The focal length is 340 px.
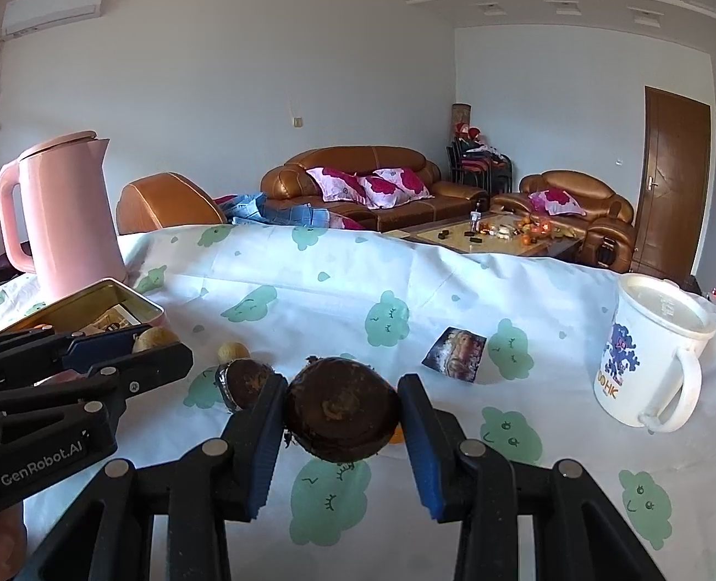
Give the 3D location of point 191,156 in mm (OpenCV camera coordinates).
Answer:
(-1247, -1026, 2180)

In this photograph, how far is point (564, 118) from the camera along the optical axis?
3.035 m

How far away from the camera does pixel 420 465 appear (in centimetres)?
8.2

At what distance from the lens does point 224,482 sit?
65 mm

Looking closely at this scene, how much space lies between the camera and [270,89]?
240.9 cm

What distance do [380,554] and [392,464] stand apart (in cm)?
6.0

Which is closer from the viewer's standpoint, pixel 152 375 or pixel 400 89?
pixel 152 375

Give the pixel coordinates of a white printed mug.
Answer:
[656,352]

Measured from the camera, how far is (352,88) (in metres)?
2.924

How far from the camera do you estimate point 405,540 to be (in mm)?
134

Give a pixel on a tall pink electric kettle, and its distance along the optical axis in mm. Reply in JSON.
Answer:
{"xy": [67, 215], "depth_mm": 287}

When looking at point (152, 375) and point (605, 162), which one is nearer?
point (152, 375)

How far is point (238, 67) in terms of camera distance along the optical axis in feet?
7.064

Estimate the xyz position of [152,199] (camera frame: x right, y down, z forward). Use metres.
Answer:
(-0.855, -0.387, 1.185)

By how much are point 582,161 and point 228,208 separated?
3.746 metres

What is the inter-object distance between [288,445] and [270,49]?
306.2 centimetres

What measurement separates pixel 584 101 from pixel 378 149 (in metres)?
2.570

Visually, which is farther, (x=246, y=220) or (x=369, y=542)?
(x=246, y=220)

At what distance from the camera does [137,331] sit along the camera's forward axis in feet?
0.495
